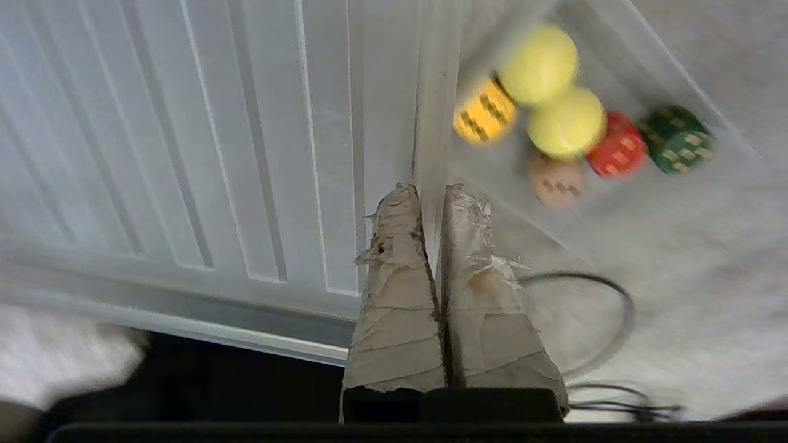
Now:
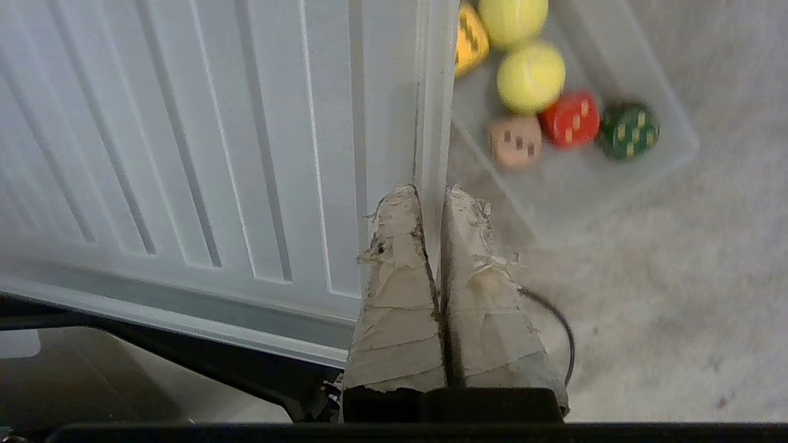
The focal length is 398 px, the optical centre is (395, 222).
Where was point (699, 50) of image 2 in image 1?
[762, 30]
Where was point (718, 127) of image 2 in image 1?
[784, 100]
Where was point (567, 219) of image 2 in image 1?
[616, 216]
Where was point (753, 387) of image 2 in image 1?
out of view
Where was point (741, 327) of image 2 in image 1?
out of view
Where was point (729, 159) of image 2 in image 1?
out of view
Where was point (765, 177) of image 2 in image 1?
out of view
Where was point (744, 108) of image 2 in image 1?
out of view
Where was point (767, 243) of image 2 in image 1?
out of view
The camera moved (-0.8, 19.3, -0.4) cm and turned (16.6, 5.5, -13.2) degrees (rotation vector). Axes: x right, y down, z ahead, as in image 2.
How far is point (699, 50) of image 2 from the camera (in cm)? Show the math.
Same point in image 1: (762, 30)
Lens distortion: small
With the camera's turn undone = (762, 30) rotated by (-16.6, -5.5, 13.2) degrees = (695, 237)
Shift in y = 237 - 50 = 187 px
Pixels from centre = 237 - 222 = 15 px
Depth = (focal length · move down - pixels from centre · move ahead) / shift = (398 · 19.3 - 15 · (-0.4)) / 187 = (7681.4 - (-6)) / 187 = 7687.4 / 187 = 41.1 cm
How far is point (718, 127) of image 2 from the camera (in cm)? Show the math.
Same point in image 1: (784, 100)
Lens distortion: small
With the camera's turn undone = (784, 100) rotated by (-16.6, -5.5, 13.2) degrees = (714, 301)
Shift in y = 301 - 127 = 174 px
Pixels from centre = 301 - 222 = 79 px
Depth = (focal length · move down - pixels from centre · move ahead) / shift = (398 · 19.3 - 79 · (-0.4)) / 174 = (7681.4 - (-31.6)) / 174 = 7713 / 174 = 44.3 cm
